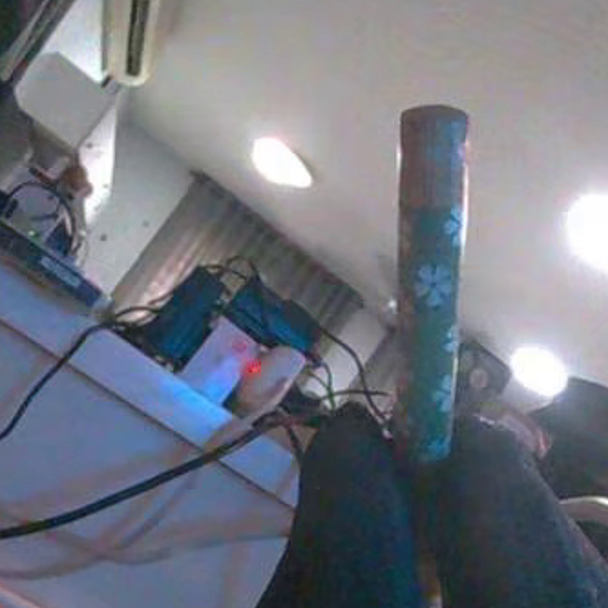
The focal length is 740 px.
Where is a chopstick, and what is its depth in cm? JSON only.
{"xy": [429, 274], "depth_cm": 8.5}
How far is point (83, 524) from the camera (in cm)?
52.4
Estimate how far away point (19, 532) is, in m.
0.445
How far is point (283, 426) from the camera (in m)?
0.565
